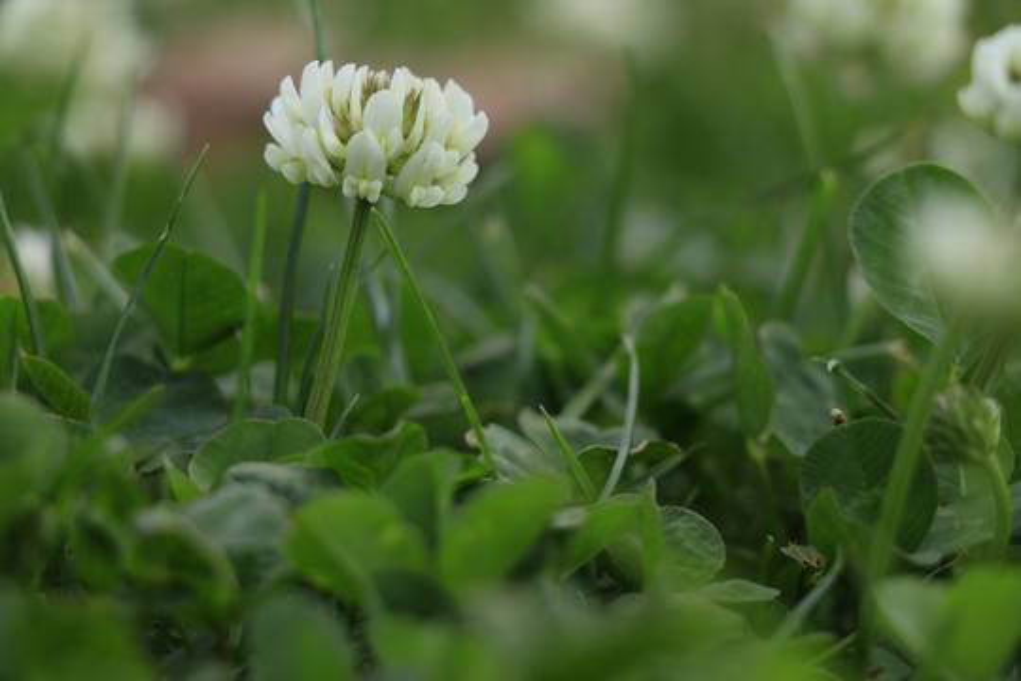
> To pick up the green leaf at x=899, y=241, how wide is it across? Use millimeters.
14
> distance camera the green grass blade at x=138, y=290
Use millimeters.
176
